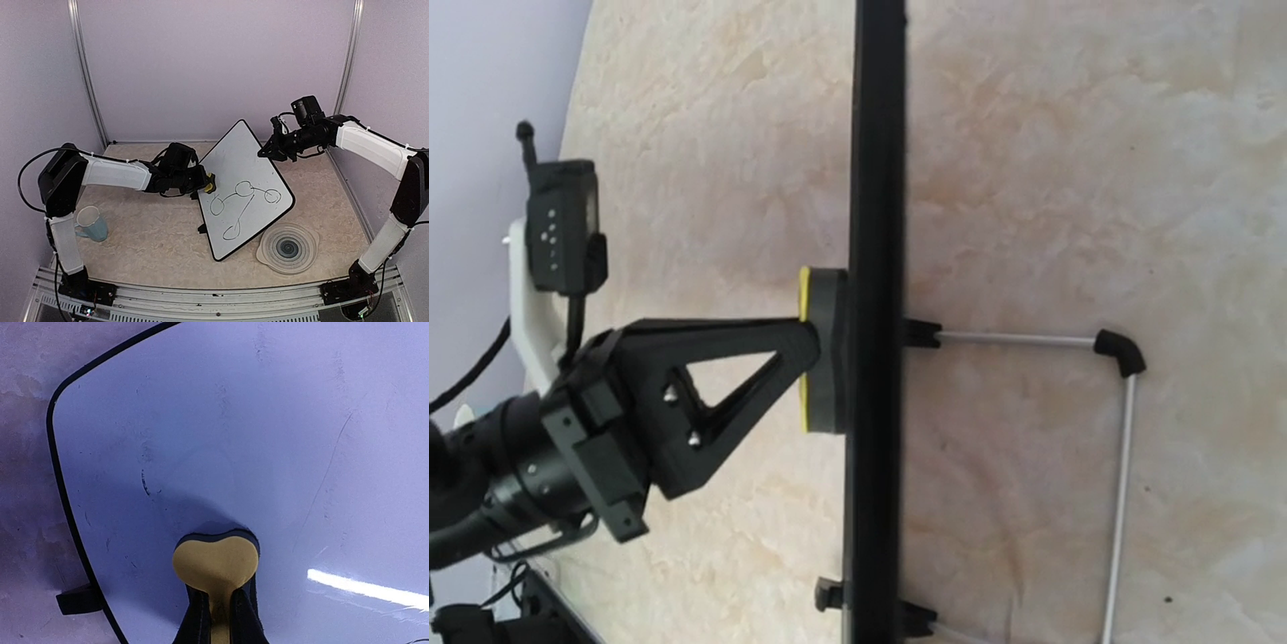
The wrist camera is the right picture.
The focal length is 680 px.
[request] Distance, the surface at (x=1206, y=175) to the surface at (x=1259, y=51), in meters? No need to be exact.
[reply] 0.06 m
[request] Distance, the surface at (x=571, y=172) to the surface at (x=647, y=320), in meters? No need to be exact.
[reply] 0.08 m
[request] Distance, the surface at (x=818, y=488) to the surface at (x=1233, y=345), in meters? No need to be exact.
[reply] 0.25 m
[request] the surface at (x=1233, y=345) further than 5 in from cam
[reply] Yes
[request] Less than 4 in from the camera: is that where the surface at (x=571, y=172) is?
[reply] No
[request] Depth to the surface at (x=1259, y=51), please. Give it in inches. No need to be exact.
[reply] 10 in
